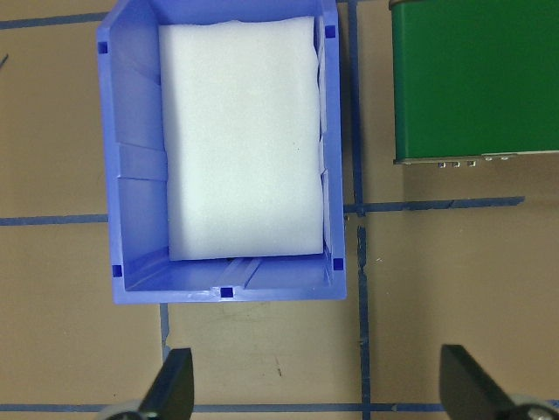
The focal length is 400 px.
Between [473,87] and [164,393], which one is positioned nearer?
[164,393]

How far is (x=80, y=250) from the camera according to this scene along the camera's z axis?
19.55 inches

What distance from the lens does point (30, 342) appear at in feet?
1.67

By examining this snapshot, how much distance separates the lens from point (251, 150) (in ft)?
1.45

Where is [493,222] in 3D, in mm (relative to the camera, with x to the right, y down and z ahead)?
(238, 14, 457)

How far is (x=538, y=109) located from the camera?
1.250 feet

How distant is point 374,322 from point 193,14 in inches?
15.68

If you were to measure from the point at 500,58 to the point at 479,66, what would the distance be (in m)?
0.02

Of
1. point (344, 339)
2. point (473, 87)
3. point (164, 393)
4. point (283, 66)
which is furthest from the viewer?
point (344, 339)

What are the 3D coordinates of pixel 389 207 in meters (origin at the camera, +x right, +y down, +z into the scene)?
(0.123, -0.003, 0.465)

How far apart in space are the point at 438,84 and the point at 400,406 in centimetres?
36.4

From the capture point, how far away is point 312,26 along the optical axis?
0.43 m

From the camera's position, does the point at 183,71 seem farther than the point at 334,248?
Yes

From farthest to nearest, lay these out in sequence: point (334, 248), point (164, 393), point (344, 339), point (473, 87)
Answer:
point (344, 339) → point (473, 87) → point (334, 248) → point (164, 393)

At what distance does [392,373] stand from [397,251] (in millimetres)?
144

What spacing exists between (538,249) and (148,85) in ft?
1.51

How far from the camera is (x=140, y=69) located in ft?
1.30

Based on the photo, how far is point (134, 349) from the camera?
49.9cm

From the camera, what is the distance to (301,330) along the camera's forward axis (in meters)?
0.48

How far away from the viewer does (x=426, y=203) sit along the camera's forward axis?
461 mm

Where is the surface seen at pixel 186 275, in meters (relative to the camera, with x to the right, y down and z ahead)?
(-0.096, 0.064, 0.403)

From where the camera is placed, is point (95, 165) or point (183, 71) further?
point (95, 165)

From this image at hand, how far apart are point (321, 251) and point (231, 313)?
0.14 m
